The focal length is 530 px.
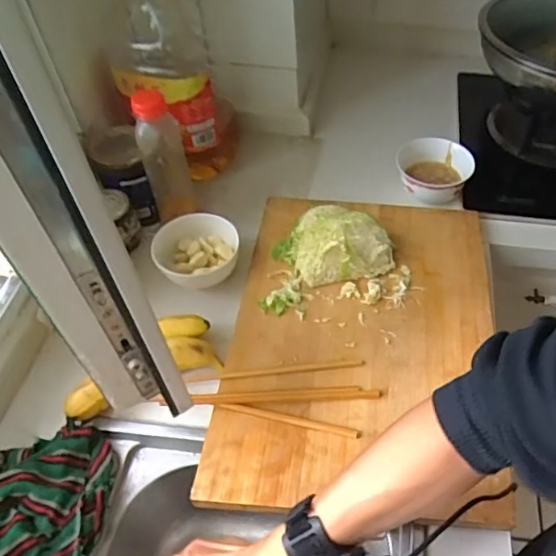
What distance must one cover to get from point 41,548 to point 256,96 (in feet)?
2.542

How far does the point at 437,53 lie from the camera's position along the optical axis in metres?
1.244

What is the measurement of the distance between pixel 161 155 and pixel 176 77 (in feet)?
0.463

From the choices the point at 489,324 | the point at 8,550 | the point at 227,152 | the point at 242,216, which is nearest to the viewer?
the point at 8,550

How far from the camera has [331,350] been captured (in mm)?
659

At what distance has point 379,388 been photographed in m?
0.617

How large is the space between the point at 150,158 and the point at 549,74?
58.6 cm

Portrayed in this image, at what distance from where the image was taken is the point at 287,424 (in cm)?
59.6

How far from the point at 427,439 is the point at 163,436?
1.256 feet

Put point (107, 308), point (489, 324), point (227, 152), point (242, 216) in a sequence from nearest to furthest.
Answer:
point (107, 308) → point (489, 324) → point (242, 216) → point (227, 152)

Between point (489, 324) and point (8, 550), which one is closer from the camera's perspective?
point (8, 550)

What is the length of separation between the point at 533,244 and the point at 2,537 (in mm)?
770

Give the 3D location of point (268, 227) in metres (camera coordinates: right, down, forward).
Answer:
(-0.011, -0.075, 0.817)

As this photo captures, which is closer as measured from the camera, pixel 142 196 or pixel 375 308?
pixel 375 308

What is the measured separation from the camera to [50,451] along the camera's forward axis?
0.594 m

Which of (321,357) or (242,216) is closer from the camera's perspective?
(321,357)

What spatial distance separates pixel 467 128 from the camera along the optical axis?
4.104 ft

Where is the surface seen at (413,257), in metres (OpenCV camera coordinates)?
(0.198, -0.030, 0.758)

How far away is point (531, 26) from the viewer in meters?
0.846

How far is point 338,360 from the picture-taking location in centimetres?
64.8

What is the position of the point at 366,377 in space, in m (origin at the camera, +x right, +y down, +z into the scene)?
(0.108, 0.120, 0.629)

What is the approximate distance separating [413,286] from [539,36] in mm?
481

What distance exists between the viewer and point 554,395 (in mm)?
270
